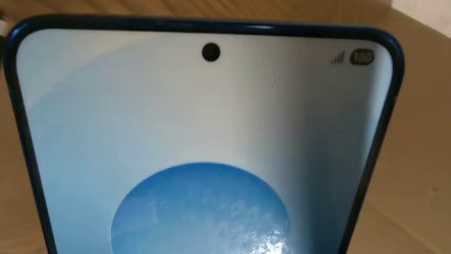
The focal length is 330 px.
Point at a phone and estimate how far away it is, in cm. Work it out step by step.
Position in the image: (203, 124)
Endpoints: (32, 184), (364, 196)
Apparent size = √((364 - 32)² + (196 - 184)²) = 332 px
Physical size ≈ 7.4 cm
Distance = focal length × physical size / apparent size = 330 × 7.4 / 332 = 7.4 cm
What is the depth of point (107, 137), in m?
0.07
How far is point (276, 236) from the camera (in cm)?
8.0
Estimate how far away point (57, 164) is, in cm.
7.0
